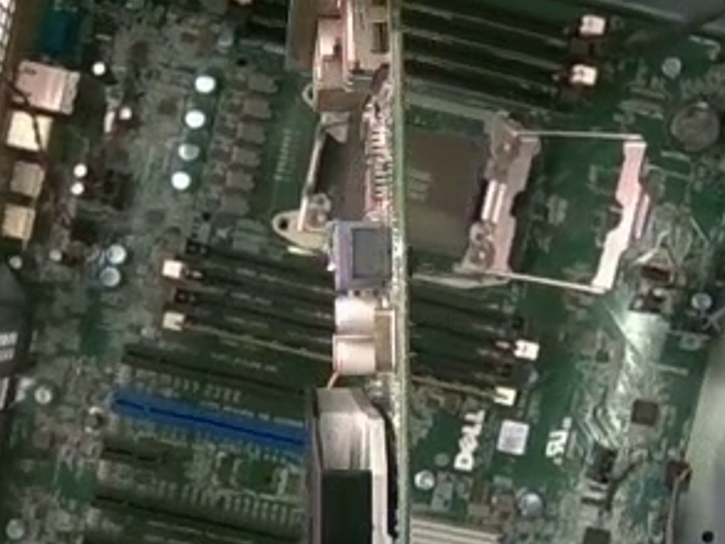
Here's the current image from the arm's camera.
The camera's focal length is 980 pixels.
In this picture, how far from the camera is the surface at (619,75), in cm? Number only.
42.3
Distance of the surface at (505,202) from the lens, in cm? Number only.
40.9
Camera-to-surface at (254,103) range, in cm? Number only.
40.7
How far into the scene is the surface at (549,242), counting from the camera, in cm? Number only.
41.9
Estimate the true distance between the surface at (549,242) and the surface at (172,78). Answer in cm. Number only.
17.3
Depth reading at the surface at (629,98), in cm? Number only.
42.3
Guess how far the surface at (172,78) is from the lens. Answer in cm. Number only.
41.2
